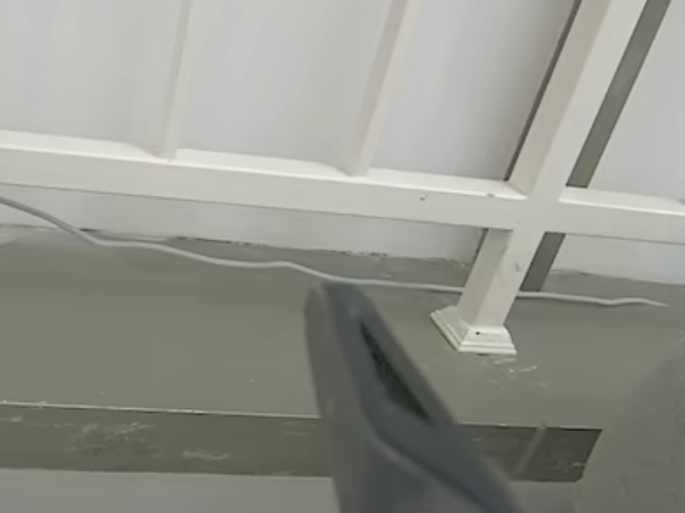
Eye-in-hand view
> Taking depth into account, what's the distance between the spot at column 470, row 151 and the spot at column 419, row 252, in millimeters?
145mm
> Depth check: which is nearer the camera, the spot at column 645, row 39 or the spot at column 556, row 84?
The spot at column 556, row 84
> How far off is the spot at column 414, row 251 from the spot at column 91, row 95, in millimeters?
451mm
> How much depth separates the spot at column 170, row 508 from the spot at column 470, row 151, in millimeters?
437mm
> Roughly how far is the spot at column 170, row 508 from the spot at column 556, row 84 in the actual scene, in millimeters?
542mm
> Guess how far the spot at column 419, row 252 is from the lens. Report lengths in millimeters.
1150mm
